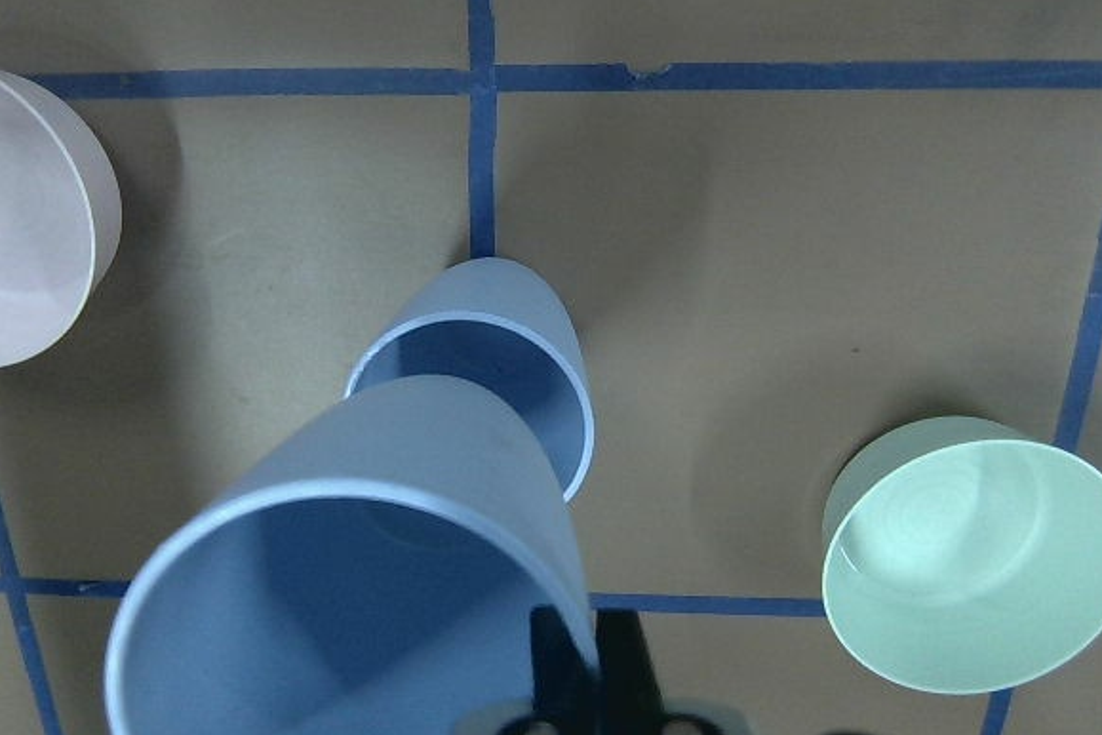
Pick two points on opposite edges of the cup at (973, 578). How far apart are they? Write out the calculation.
Real size ~ 11.7 cm
Edge pixels: (973, 417), (973, 692)
Size in pixels = 692 - 417 = 275 px
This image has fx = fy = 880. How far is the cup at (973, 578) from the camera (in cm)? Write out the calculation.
Distance from the camera = focal length * real size / size in pixels = 880 * 11.7 / 275 = 37.4 cm
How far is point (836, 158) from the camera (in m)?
0.33
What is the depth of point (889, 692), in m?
0.42
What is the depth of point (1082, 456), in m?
0.37
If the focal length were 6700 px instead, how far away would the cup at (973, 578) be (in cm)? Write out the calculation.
Distance from the camera = focal length * real size / size in pixels = 6700 * 11.7 / 275 = 285.1 cm
